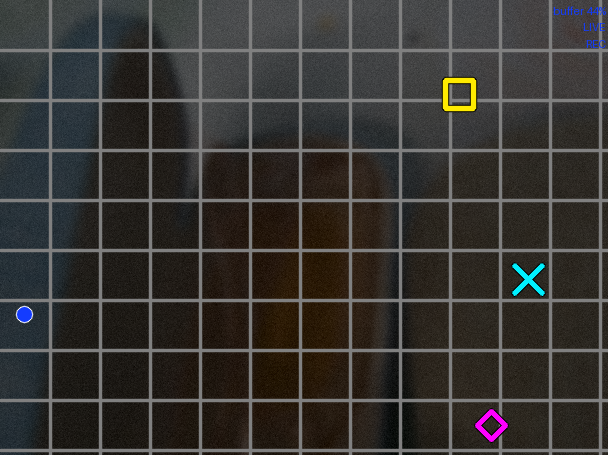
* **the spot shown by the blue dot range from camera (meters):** 0.062
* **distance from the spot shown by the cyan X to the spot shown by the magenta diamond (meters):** 0.025
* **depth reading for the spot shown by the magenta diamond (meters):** 0.075
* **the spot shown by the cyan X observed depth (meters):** 0.081
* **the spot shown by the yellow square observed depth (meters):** 0.136
